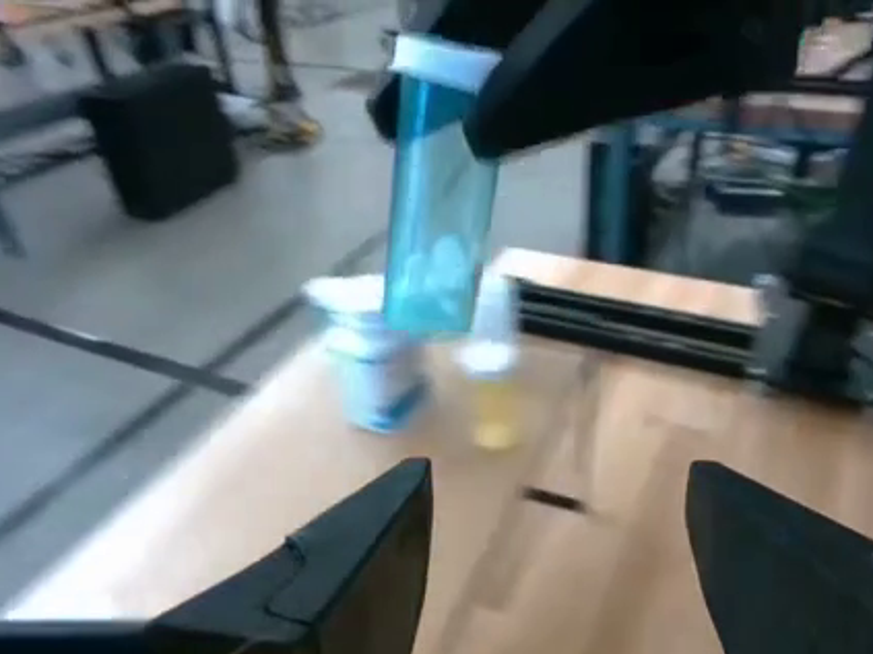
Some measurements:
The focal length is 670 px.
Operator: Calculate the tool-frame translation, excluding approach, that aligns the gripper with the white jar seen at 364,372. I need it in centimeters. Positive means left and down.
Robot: 9.4, 7.0
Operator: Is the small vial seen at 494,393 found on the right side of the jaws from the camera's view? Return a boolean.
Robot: False
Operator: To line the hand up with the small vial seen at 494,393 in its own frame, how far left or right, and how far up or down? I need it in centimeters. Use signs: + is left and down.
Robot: 2.1, 7.7
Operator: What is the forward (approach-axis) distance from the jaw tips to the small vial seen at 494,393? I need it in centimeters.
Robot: 24.2
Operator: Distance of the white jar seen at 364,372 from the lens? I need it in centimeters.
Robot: 37.5
